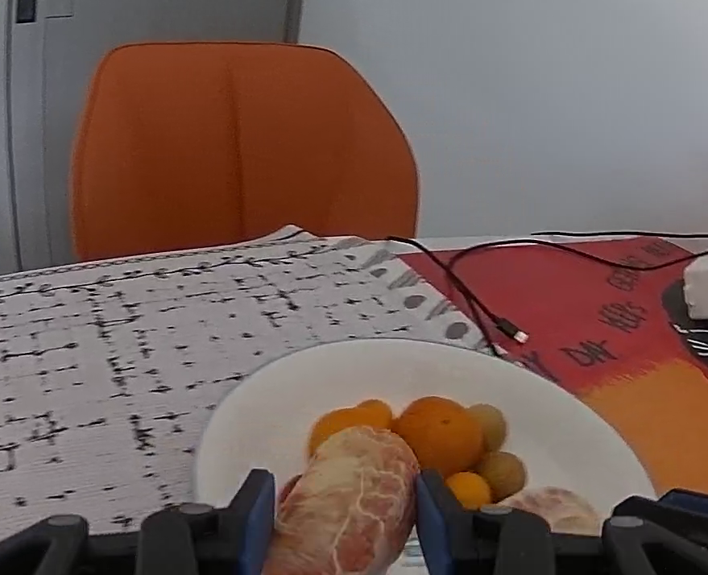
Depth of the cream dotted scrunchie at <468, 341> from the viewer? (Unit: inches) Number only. not visible
Find an orange chair. Give the pixel, then the depth in inches. <242, 142>, 30in
Which of the spot at <512, 186> and the spot at <106, 196> is at the front, depth-wise? spot at <106, 196>
Estimate the distance from the camera to the white plate at <258, 416>. (Unit: inches) Number only. 10
